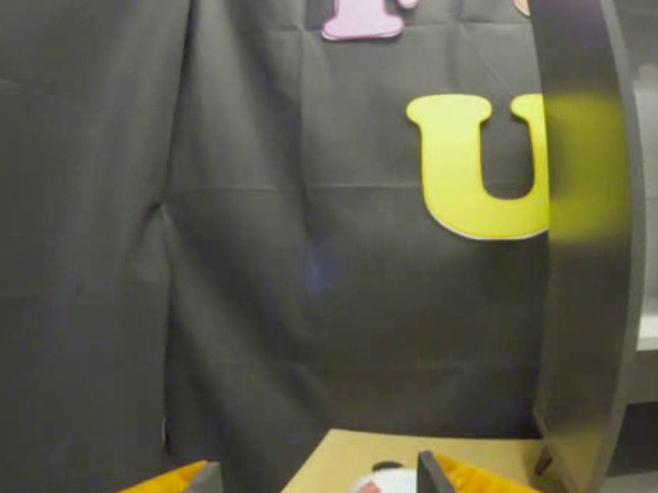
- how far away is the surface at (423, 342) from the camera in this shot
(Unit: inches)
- about 36.4 inches
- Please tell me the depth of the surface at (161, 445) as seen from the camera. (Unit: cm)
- about 93.4 centimeters
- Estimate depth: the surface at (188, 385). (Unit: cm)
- about 102.0 centimeters
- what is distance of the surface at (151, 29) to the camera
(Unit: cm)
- about 96.0 centimeters
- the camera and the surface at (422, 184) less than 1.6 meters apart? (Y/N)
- Y
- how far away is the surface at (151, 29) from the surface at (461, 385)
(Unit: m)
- about 1.165 meters
